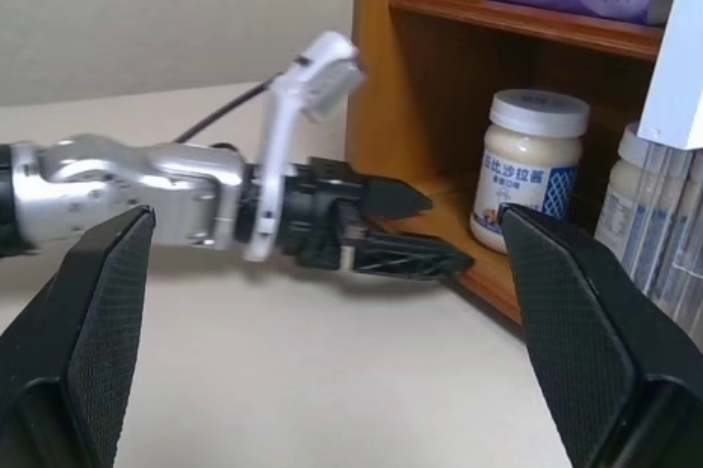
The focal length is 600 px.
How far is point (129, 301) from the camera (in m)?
0.093
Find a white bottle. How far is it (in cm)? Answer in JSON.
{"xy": [534, 147], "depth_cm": 29.7}
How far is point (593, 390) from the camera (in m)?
0.075
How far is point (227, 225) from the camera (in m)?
0.299
